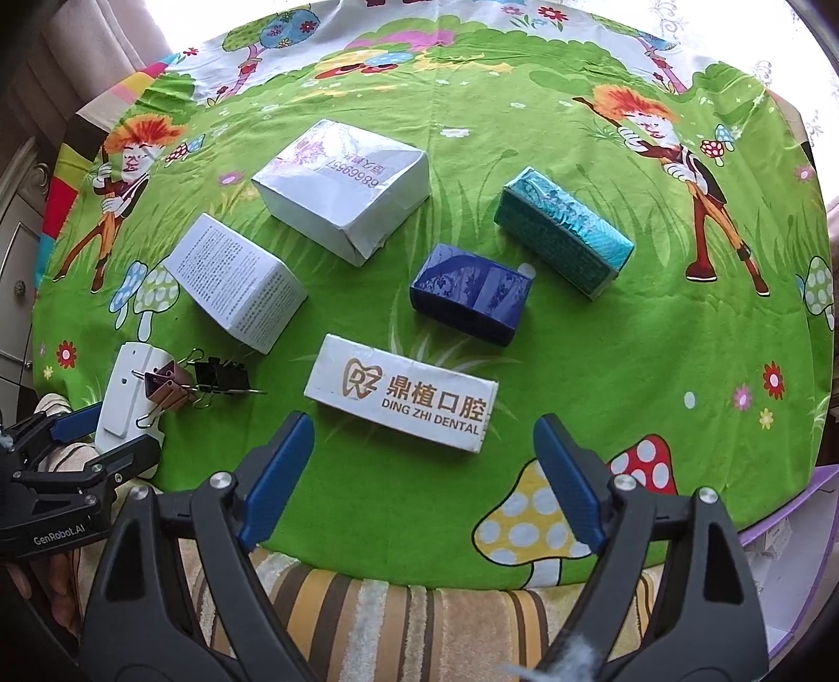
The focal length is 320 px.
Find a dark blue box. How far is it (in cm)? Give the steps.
Location: (467, 292)
Edge pixels: (418, 273), (520, 312)
Apparent size = sqrt((520 - 418)^2 + (312 - 273)^2) = 109 px
Physical size: about 4.7 cm
Depth = focal length * physical size / apparent size = 320 * 4.7 / 109 = 13.8 cm
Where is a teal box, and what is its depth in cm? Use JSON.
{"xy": [537, 211], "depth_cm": 14.0}
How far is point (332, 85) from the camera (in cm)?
25.7
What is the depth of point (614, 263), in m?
0.128
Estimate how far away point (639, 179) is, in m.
0.186
